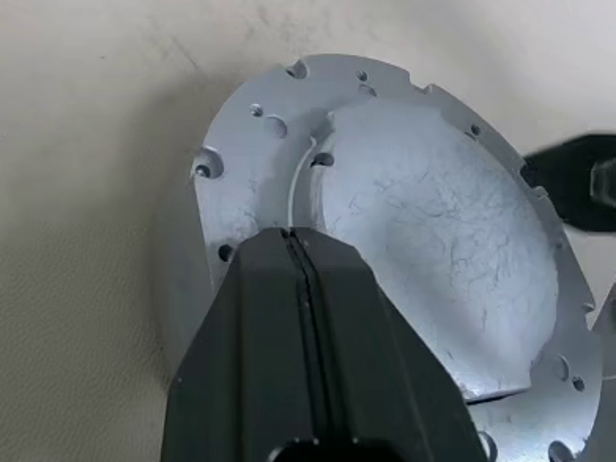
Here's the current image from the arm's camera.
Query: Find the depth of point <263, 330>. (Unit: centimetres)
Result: approx. 6.8 cm
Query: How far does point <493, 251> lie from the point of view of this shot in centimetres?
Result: approx. 13.2 cm
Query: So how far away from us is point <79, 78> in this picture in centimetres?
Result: approx. 14.0 cm
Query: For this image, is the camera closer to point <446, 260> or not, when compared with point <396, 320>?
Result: no
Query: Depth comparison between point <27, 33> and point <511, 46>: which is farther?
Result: point <511, 46>
